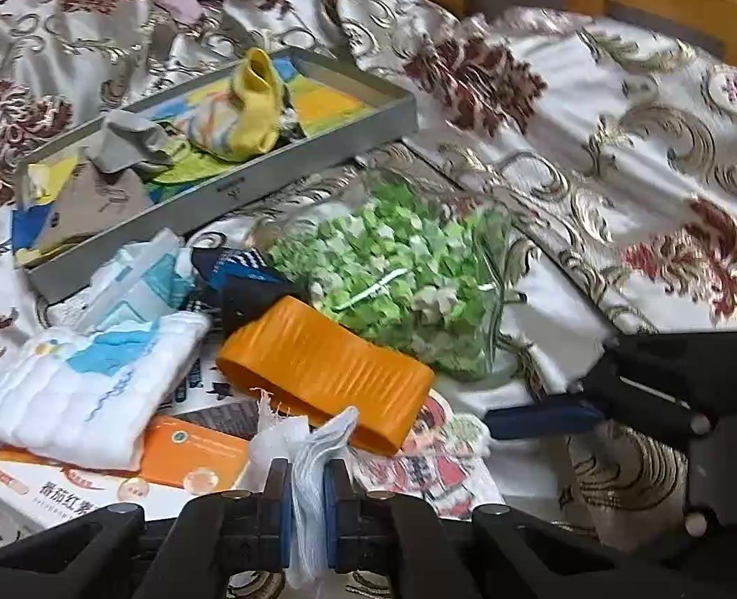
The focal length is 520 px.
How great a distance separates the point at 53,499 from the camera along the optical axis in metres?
0.179

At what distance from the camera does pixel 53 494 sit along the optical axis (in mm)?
181

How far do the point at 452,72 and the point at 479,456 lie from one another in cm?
38.8

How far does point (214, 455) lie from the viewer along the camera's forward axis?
0.662ft

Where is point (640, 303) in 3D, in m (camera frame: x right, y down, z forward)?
(0.186, -0.001, 0.322)

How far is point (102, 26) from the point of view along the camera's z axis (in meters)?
0.547

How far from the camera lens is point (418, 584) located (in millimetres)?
68

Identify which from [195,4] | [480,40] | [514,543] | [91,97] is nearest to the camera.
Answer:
[514,543]

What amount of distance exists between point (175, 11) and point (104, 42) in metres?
0.168

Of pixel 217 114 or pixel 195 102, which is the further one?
pixel 195 102

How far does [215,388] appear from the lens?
26.0 cm

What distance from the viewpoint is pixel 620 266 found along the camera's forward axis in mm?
347

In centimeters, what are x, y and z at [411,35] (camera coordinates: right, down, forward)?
(5.4, -29.6, 53.1)

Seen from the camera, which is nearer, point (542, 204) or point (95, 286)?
point (95, 286)

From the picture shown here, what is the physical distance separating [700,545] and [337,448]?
0.390 feet

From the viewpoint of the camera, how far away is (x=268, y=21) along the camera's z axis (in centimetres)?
61.9

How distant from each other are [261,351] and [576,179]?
12.31 inches

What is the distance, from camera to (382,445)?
230 millimetres

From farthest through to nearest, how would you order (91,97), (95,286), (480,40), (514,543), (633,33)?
(91,97) > (480,40) > (633,33) > (95,286) > (514,543)

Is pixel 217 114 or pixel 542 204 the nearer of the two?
pixel 542 204

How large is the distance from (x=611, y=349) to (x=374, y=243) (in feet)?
0.491

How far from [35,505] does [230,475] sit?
0.291ft

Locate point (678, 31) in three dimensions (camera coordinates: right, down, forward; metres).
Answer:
(0.343, -0.296, 0.437)
